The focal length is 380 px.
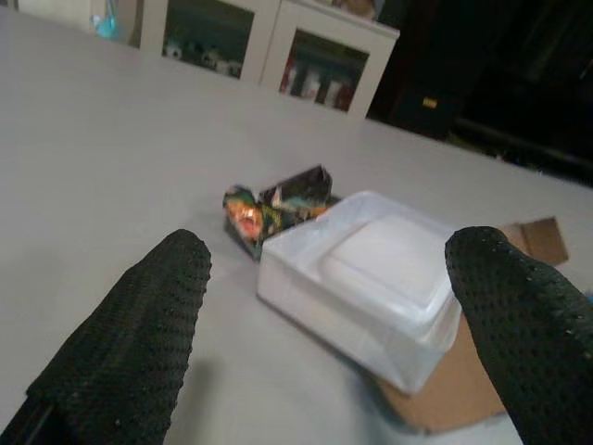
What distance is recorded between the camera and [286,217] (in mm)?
259

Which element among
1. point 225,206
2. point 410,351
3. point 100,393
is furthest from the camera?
point 225,206

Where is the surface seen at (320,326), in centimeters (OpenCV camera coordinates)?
(1.1, 5.4, 19.8)

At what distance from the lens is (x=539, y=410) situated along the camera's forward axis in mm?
65

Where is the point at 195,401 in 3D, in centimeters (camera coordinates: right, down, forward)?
(-4.4, 7.6, 15.9)

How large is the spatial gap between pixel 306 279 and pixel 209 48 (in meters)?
1.037

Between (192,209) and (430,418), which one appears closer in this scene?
(430,418)

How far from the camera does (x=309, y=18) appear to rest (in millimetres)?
1004

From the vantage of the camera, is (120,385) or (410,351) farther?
(410,351)

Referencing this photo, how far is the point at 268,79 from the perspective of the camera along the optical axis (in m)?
1.072

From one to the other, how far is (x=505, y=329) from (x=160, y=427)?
0.227 ft

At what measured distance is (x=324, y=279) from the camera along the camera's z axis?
193 millimetres

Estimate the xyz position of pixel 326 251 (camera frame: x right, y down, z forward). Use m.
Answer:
(0.016, 0.016, 0.220)

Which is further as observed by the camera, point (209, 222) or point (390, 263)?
point (209, 222)

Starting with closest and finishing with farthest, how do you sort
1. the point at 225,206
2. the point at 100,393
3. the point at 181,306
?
the point at 100,393, the point at 181,306, the point at 225,206

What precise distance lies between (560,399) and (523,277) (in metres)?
0.021

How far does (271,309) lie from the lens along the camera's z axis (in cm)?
22.5

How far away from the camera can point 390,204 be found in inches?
11.90

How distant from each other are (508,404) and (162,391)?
6.7cm

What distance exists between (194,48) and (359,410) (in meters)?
1.099

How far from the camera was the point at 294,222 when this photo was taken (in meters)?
0.260

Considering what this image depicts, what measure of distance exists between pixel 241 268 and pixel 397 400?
0.123 m

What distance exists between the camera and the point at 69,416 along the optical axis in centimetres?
5.2
